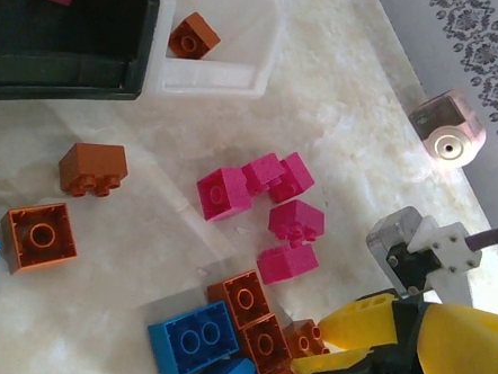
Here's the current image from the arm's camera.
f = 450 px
the blue brick at pixel (196, 339) end-to-end length:
5.1 cm
lens-to-black container distance:
24.6 cm
the blue brick at pixel (196, 339)_width:
3.2 cm
range to the blue brick at pixel (196, 339):
26.5 cm
